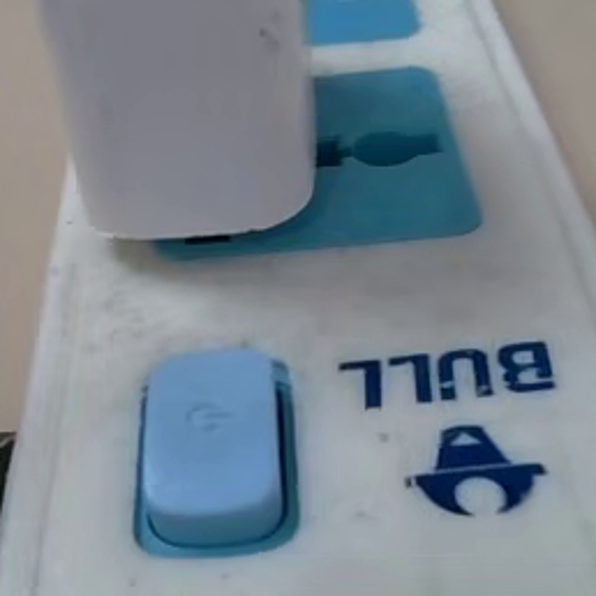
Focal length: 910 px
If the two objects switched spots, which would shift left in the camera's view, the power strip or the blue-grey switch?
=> the power strip
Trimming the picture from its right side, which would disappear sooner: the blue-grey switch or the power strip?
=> the power strip
